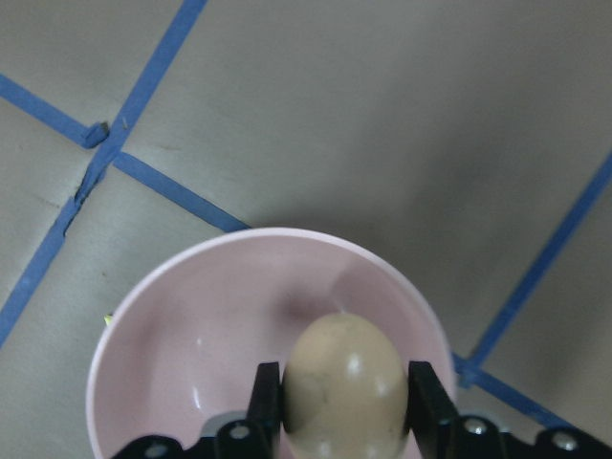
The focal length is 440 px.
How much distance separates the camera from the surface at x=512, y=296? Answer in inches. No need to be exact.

~11 inches

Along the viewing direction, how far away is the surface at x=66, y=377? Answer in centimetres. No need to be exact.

~25 centimetres

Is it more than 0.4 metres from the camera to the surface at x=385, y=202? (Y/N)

N

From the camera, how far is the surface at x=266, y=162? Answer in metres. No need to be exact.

~0.25 metres

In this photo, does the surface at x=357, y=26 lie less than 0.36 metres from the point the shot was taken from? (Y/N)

Y

